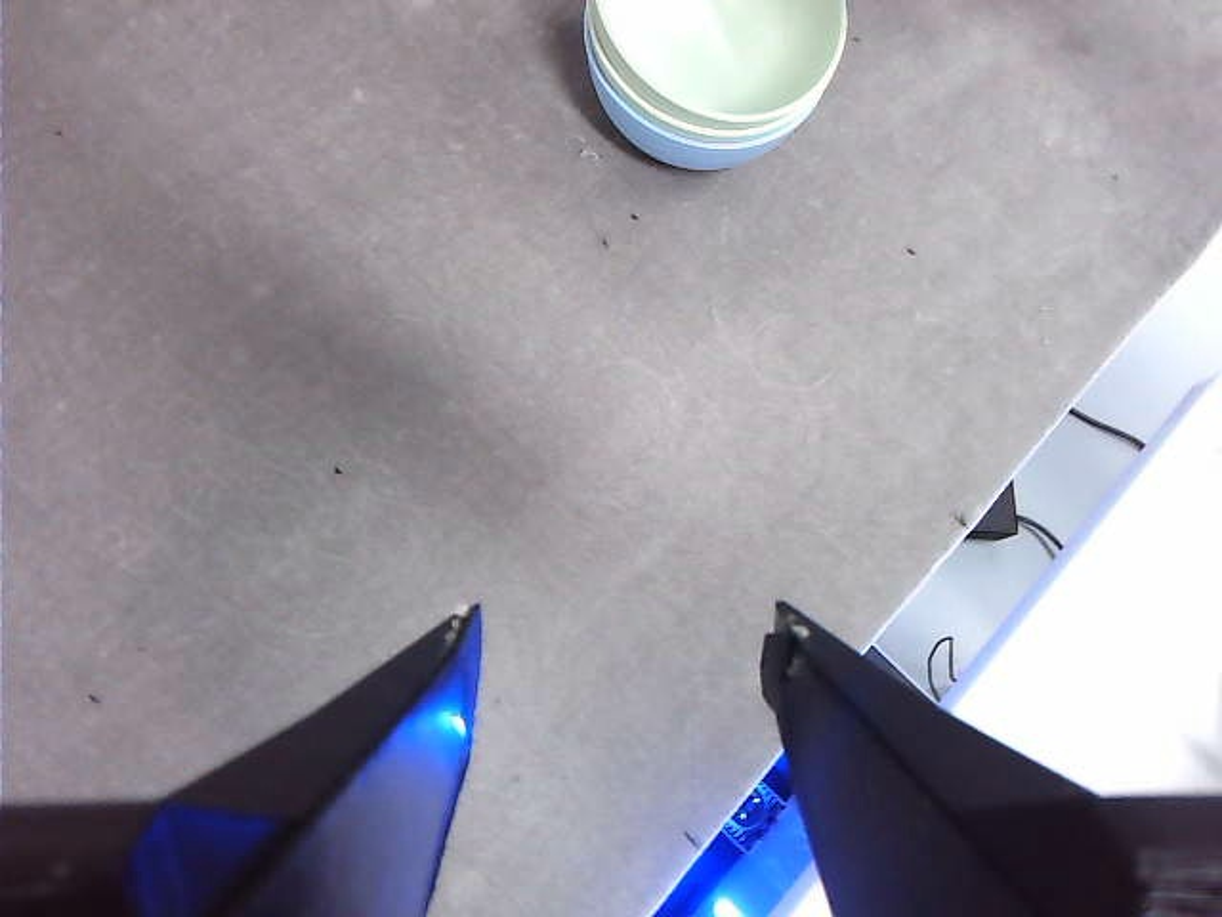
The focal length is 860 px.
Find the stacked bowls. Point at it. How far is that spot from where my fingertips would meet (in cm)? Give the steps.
Where the fingertips would meet: at (624, 635), depth ≈ 13.3 cm
Stacked bowls: at (716, 75), depth ≈ 51.8 cm
Forward = object depth - fingertip depth = 51.8 - 13.3 = 38.5 cm
Right of the fingertips ≈ 5.5 cm
Down from the fingertips ≈ -25.6 cm
Total distance = √(forward² + right² + down²) = √(38.5² + 5.5² + (-25.6)²) = 46.6 cm
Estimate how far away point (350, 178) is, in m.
0.48
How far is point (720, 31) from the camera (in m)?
0.51
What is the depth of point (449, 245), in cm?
47.9
